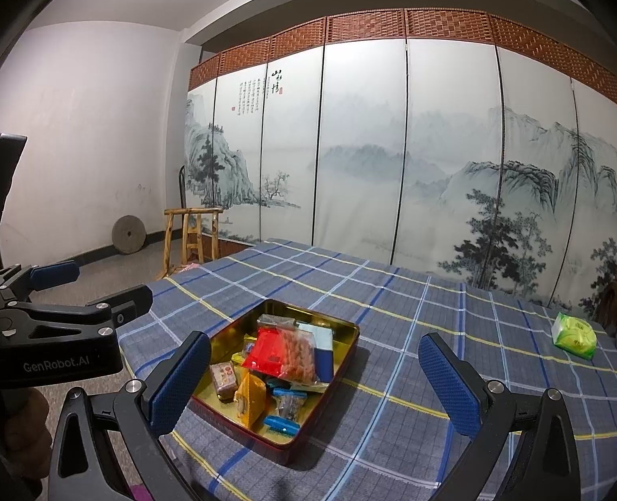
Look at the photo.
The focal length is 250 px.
nearest pick (pixel column 310, row 394, pixel column 466, row 274) ... pixel column 310, row 394
distance between pixel column 466, row 274 and pixel column 337, row 192 (centimeters) ... 82.6
3D dist pixel column 376, row 223 to pixel column 156, row 80 (centimeters) ... 321.7
